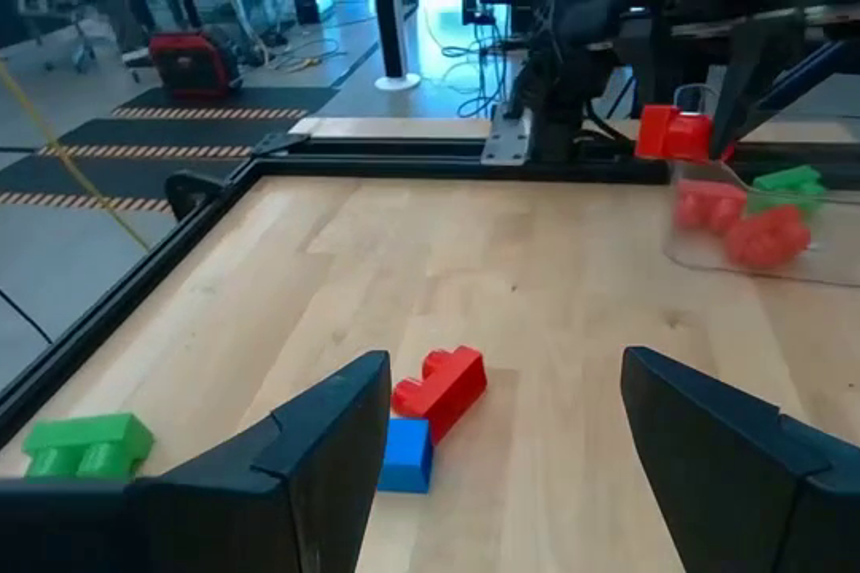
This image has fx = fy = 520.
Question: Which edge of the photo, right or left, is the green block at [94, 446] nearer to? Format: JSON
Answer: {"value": "left"}

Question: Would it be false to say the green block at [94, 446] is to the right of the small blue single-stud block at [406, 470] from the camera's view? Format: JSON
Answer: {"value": "yes"}

